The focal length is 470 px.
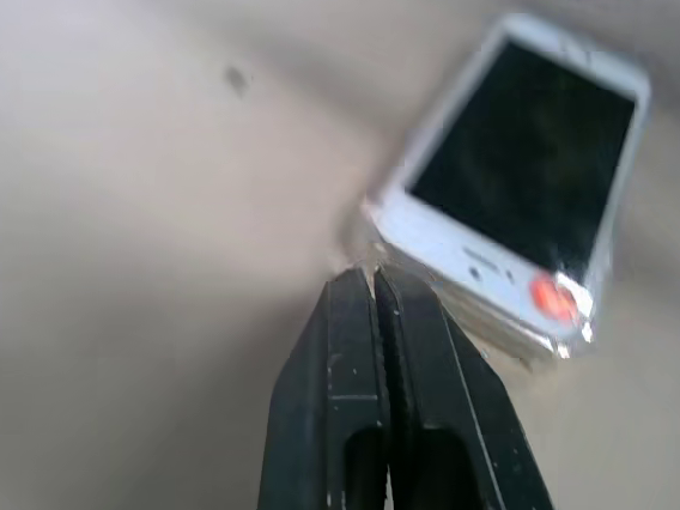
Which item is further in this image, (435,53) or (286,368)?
(435,53)

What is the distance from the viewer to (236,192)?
118mm

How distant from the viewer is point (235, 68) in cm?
13.9

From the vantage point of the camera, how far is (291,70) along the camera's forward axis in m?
0.143

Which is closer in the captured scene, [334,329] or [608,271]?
[334,329]

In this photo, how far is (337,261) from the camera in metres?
0.115

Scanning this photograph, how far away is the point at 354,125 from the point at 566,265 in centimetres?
6.8

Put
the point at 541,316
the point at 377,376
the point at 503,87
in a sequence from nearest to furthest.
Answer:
the point at 377,376
the point at 541,316
the point at 503,87

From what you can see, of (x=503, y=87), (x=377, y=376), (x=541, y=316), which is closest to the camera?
(x=377, y=376)

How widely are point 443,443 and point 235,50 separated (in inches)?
5.07

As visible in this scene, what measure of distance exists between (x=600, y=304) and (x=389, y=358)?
79 millimetres

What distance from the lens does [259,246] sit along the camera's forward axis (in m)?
0.112

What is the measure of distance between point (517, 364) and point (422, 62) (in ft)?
0.333

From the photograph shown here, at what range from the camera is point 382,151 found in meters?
0.134

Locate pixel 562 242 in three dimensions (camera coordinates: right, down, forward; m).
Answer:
(0.058, -0.003, 0.124)

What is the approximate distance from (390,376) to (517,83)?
0.416 feet

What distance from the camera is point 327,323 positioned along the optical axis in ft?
0.231

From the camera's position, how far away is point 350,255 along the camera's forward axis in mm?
116

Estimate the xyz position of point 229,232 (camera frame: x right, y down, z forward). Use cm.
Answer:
(-2.6, -0.5, 11.2)

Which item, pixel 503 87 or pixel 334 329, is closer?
pixel 334 329

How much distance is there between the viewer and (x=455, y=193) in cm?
12.6

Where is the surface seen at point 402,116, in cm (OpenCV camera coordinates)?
(1.9, -4.1, 14.2)
